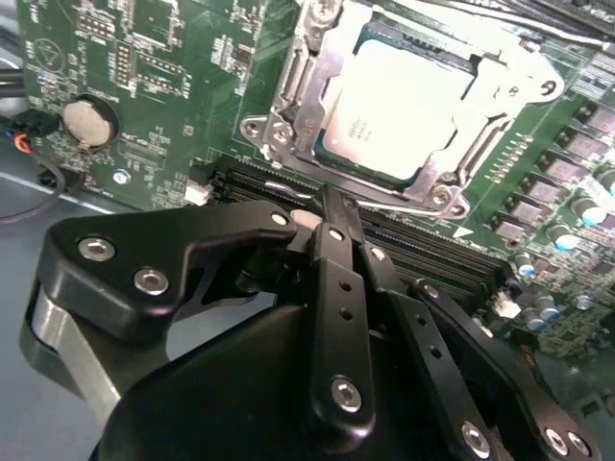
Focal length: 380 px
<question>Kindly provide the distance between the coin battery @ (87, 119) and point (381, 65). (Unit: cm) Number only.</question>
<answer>12.1</answer>
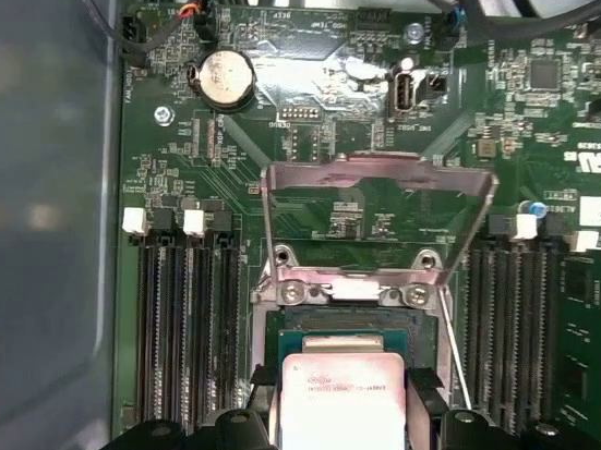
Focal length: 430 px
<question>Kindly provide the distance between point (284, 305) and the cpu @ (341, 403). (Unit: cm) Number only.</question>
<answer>4.0</answer>
